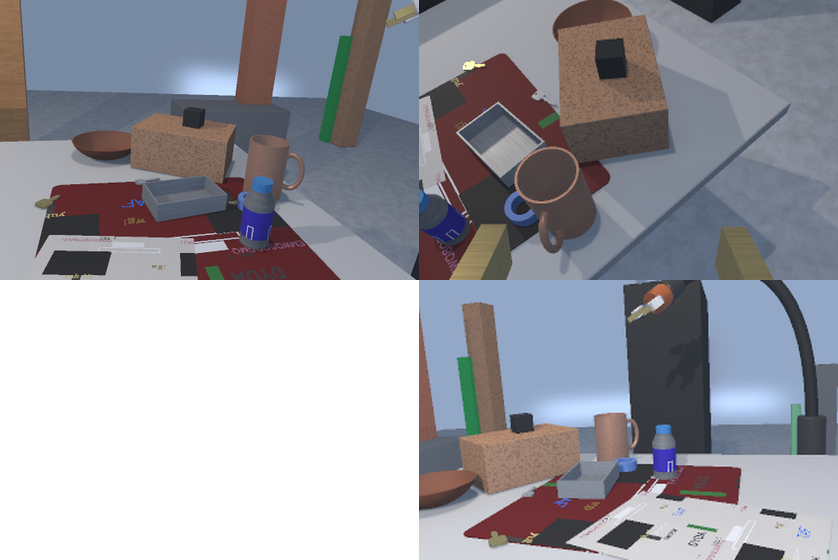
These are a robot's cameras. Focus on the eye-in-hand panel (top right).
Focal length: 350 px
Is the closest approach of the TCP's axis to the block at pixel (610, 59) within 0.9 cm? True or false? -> False.
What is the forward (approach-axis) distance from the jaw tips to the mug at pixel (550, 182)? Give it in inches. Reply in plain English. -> The forward distance from the fingertips along the tool axis to the mug at pixel (550, 182) is 13.7 in.
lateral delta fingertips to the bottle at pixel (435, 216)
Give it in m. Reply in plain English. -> For the fingers to line up with the bottle at pixel (435, 216), the hand should shift 0.231 m to the left.
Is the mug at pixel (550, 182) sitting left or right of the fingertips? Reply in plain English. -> Relative to my fingers, the mug at pixel (550, 182) is on my left.
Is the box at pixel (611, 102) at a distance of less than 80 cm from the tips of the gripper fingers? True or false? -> True.
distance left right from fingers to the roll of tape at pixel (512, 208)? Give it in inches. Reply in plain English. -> The lateral move that lines the hand up with the roll of tape at pixel (512, 208) is 6.0 in to the left.
